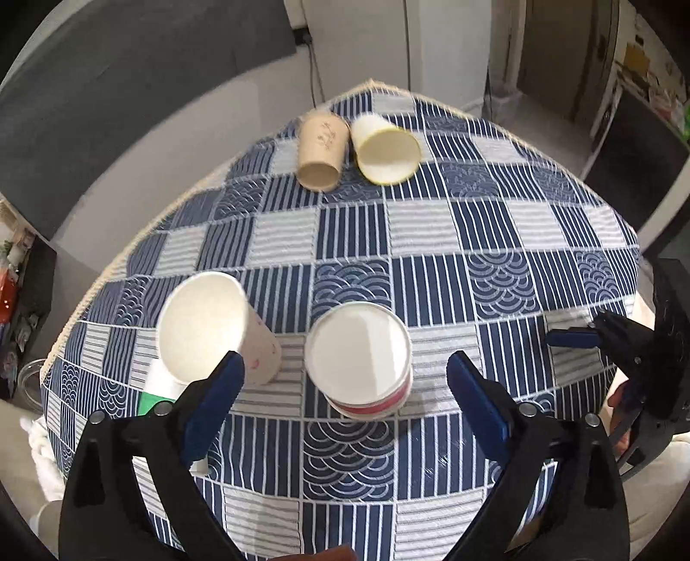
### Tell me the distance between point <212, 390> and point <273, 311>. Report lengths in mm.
A string stretched from point <212, 390> to point <273, 311> would measure 161mm.

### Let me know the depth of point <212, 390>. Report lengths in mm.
Seen from the camera, point <212, 390> lies at a depth of 82mm.

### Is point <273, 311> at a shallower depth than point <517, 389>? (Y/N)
N.

